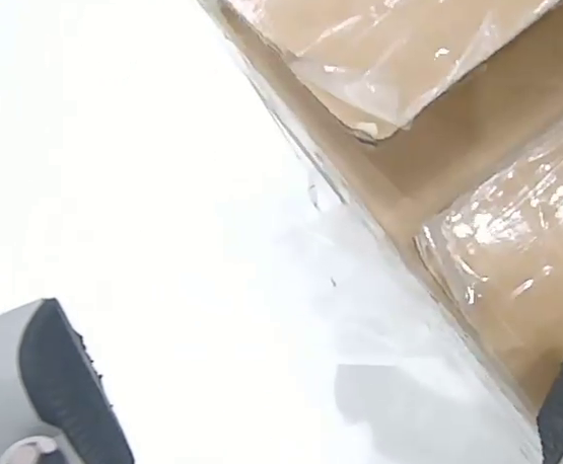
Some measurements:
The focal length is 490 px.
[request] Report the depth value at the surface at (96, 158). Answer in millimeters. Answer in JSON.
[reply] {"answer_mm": 363}
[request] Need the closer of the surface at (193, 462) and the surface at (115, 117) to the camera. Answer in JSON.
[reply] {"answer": "surface at (193, 462)"}
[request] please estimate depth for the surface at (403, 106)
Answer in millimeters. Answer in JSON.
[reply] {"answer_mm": 124}
